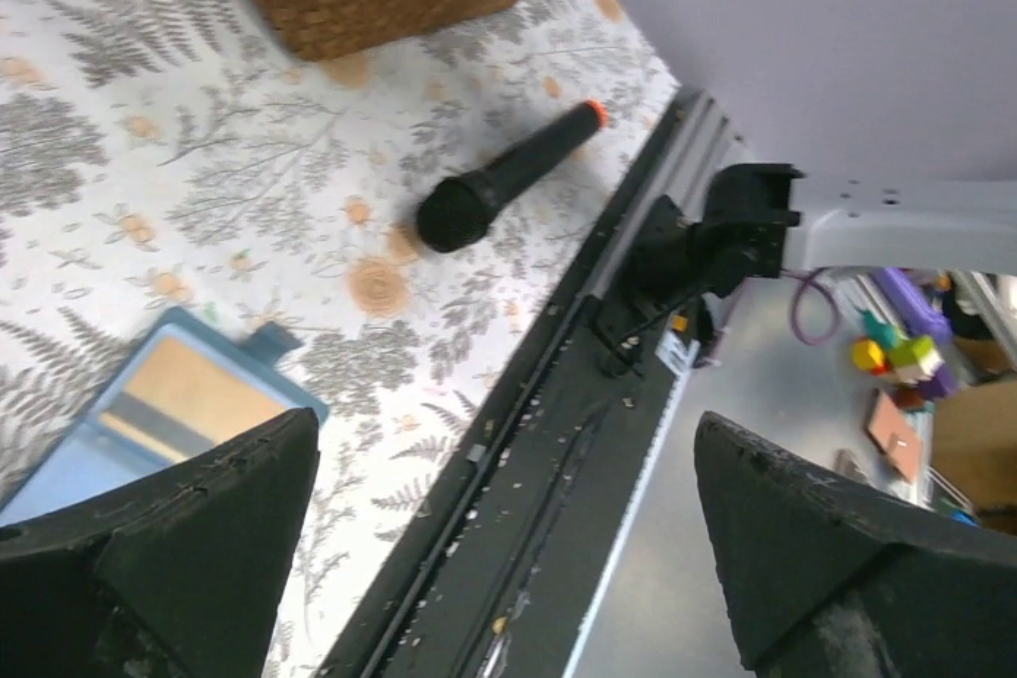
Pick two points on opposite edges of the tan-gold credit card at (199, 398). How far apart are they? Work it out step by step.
Physical span ≈ 5.3 cm
Endpoints: (164, 457), (220, 366)
Apparent span = √((220 − 164)² + (457 − 366)²) = 107 px
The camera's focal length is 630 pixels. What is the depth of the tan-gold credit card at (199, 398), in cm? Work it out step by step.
Distance from the camera = focal length × physical span / apparent span = 630 × 5.3 / 107 = 31.2 cm
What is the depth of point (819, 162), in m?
0.764
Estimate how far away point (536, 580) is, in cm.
42.9
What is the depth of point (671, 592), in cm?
50.6
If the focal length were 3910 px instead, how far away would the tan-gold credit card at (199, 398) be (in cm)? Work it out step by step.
Distance from the camera = focal length × physical span / apparent span = 3910 × 5.3 / 107 = 193.7 cm
